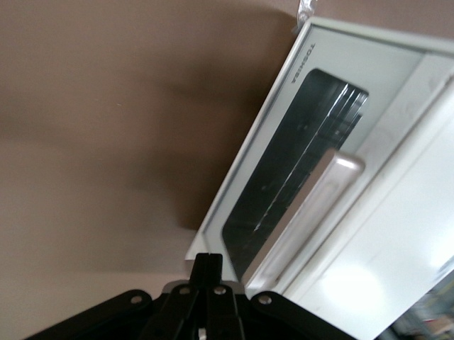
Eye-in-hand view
Could you tell me whether the silver bar handle would fit into a gap 2.3 in wide? Yes or no?
yes
Along the viewing direction, how far away is the silver bar handle (inches)?
7.5 in
